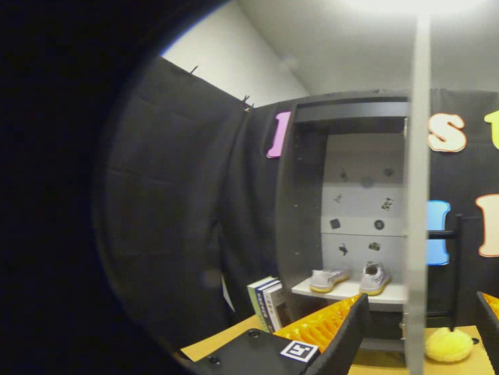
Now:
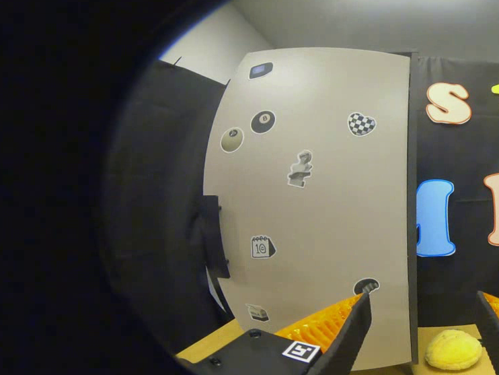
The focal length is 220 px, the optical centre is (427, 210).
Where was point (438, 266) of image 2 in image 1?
[435, 274]
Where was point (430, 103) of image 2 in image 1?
[431, 133]
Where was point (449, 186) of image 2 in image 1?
[446, 206]
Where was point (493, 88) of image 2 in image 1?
[486, 117]
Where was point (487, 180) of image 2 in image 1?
[478, 200]
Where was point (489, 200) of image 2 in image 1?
[480, 218]
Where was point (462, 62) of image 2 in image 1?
[459, 92]
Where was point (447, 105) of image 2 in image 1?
[445, 134]
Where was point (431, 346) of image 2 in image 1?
[428, 340]
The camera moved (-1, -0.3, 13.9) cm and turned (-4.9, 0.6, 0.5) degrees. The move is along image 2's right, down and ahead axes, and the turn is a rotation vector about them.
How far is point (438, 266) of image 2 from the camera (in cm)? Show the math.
Same point in image 1: (435, 274)
Lens distortion: too large to triangulate
Estimated depth ≈ 74.6 cm
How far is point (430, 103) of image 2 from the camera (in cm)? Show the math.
Same point in image 1: (431, 133)
Lens distortion: too large to triangulate
Estimated depth ≈ 74.6 cm
